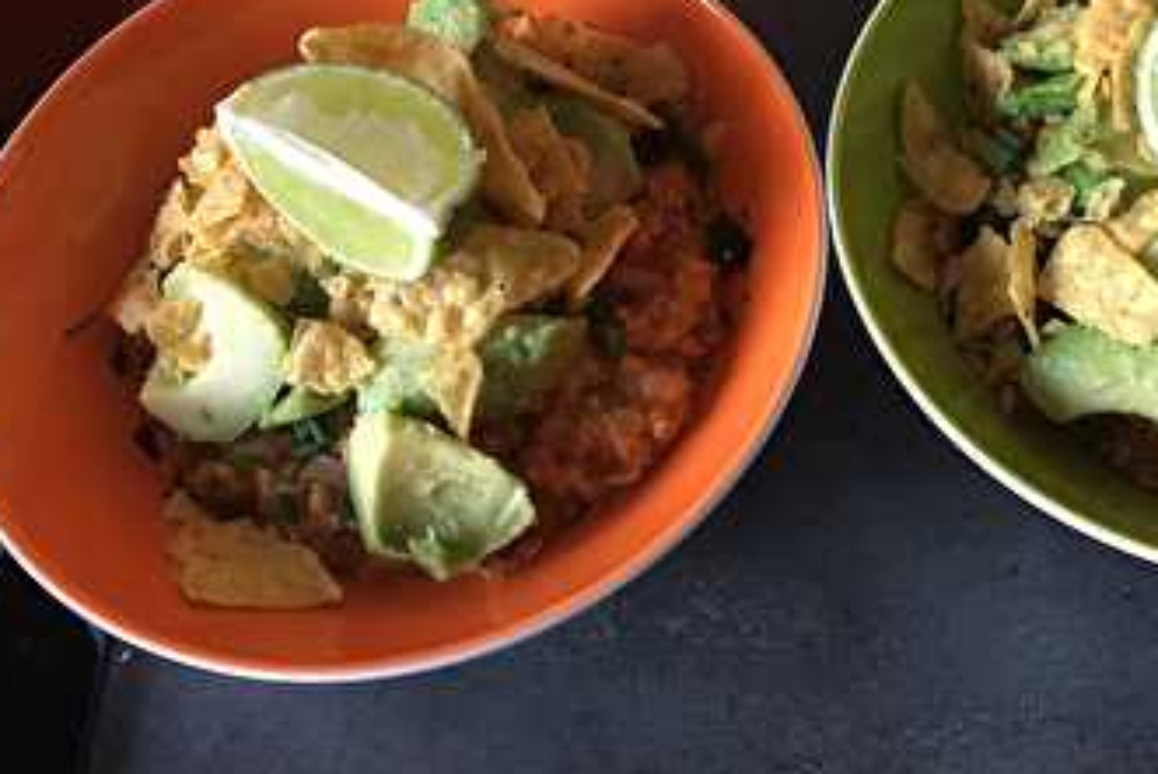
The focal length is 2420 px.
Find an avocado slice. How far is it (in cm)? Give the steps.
Pixel: (502, 355)
Edge pixels: (358, 394), (582, 344)
Size in the image = √((582 - 358)² + (394 - 344)²) = 230 px
Actual size ≈ 5.0 cm
Depth = focal length · actual size / size in the image = 2420 · 5.0 / 230 = 52.6 cm
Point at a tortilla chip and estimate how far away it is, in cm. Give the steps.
Pixel: (442, 82)
Edge pixels: (323, 26), (544, 201)
Size in the image = √((544 - 323)² + (201 - 26)²) = 282 px
Actual size ≈ 6.1 cm
Depth = focal length · actual size / size in the image = 2420 · 6.1 / 282 = 52.3 cm
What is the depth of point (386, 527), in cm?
52.0
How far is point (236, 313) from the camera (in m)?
0.527
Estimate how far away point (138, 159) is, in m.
0.578
